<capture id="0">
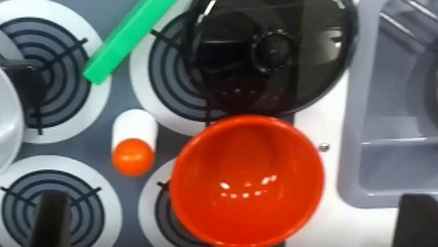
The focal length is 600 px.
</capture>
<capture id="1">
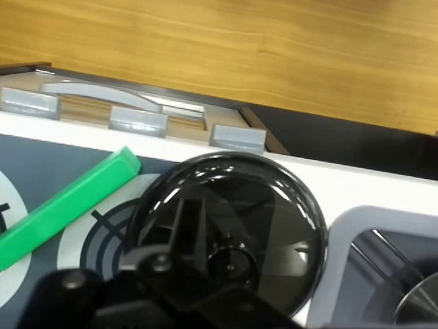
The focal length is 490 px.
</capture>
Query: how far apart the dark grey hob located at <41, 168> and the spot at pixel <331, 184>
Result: That's roughly 6.8 inches.
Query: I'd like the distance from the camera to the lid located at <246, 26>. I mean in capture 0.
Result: Roughly 17.0 inches from the viewpoint.
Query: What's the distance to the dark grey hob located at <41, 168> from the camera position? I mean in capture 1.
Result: That's 11.4 inches.
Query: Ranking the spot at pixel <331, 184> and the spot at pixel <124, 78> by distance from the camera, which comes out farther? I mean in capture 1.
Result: The spot at pixel <124, 78> sits farther back.
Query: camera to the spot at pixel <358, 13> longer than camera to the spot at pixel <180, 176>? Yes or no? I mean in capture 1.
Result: Yes
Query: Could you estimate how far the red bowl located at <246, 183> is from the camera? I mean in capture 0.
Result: Approximately 18.5 inches.
